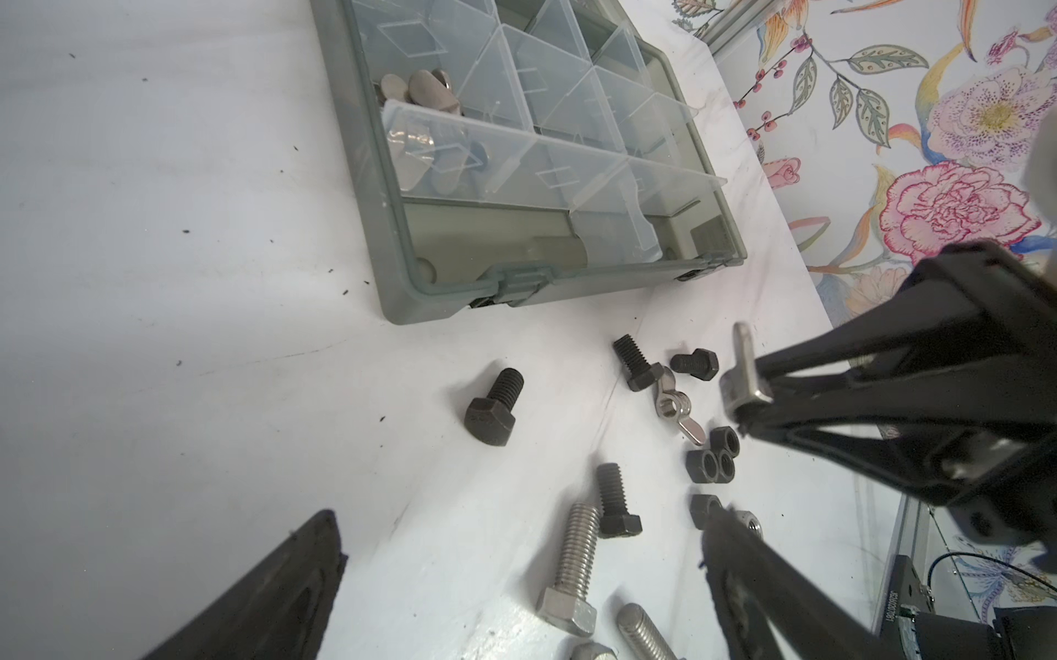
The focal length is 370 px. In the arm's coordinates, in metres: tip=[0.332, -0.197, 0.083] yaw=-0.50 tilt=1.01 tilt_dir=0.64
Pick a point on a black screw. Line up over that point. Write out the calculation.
Black screw: at (644, 372)
Spot straight below the gripper: (415, 518)
Error right in the picture ≈ 0.136 m
Error up in the picture ≈ 0.076 m
Picture right, in the arm's axes = (cos(yaw), sin(yaw)) = (cos(-0.50), sin(-0.50)) = (0.878, -0.479)
Picture up, in the arm's axes = (-sin(yaw), cos(yaw)) = (0.479, 0.878)
Move = error right · picture right + error up · picture up = 0.136 · (0.878, -0.479) + 0.076 · (0.479, 0.878) = (0.156, 0.002) m
Goal = tip + move = (0.332, -0.197) + (0.156, 0.002) = (0.488, -0.195) m
Distance to move = √(0.156² + 0.002²) = 0.156 m
Lined up already (within 0.02 m)? 0.156 ≥ 0.02, so no
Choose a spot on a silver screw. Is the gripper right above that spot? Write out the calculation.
Silver screw: at (563, 608)
Spot straight below the gripper: (415, 518)
Error right in the picture ≈ 0.061 m
Error up in the picture ≈ -0.033 m
Picture right, in the arm's axes = (cos(yaw), sin(yaw)) = (cos(-0.50), sin(-0.50)) = (0.878, -0.479)
Picture up, in the arm's axes = (-sin(yaw), cos(yaw)) = (0.479, 0.878)
Move = error right · picture right + error up · picture up = 0.061 · (0.878, -0.479) + (-0.033) · (0.479, 0.878) = (0.038, -0.058) m
Goal = tip + move = (0.332, -0.197) + (0.038, -0.058) = (0.370, -0.255) m
Distance to move = √(0.038² + (-0.058)²) = 0.069 m
Lined up (within 0.02 m)? 0.069 ≥ 0.02, so no
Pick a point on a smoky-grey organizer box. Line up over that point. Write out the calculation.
Smoky-grey organizer box: at (545, 196)
Spot straight below the gripper: (415, 518)
Error right in the picture ≈ 0.058 m
Error up in the picture ≈ 0.169 m
Picture right, in the arm's axes = (cos(yaw), sin(yaw)) = (cos(-0.50), sin(-0.50)) = (0.878, -0.479)
Picture up, in the arm's axes = (-sin(yaw), cos(yaw)) = (0.479, 0.878)
Move = error right · picture right + error up · picture up = 0.058 · (0.878, -0.479) + 0.169 · (0.479, 0.878) = (0.132, 0.121) m
Goal = tip + move = (0.332, -0.197) + (0.132, 0.121) = (0.464, -0.076) m
Distance to move = √(0.132² + 0.121²) = 0.179 m
Lined up already (within 0.02 m)? 0.179 ≥ 0.02, so no
